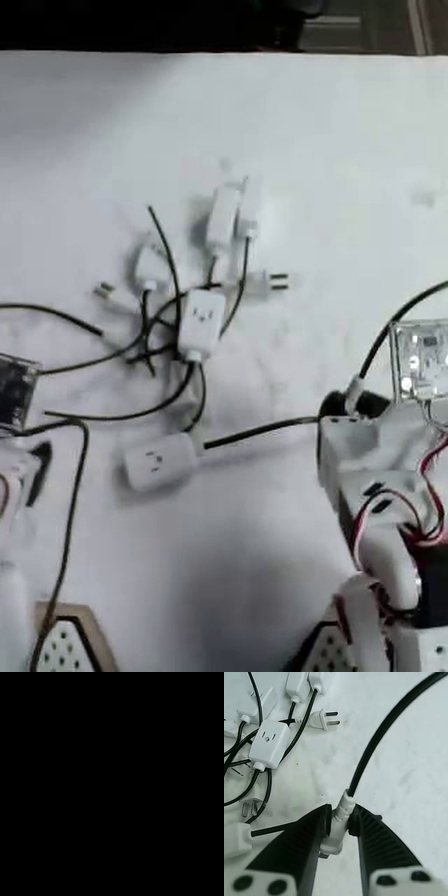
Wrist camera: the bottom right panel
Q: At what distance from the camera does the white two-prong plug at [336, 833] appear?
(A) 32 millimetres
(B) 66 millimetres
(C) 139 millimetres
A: (C)
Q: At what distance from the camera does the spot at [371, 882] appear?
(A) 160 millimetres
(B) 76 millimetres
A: (B)
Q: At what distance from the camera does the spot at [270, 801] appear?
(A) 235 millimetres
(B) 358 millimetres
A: (A)
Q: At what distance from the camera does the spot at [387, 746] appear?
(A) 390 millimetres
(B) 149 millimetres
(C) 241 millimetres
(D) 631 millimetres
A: (C)
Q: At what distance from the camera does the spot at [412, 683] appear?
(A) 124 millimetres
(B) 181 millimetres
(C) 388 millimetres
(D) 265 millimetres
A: (D)
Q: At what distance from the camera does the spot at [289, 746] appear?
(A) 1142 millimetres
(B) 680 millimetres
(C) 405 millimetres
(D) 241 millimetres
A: (D)
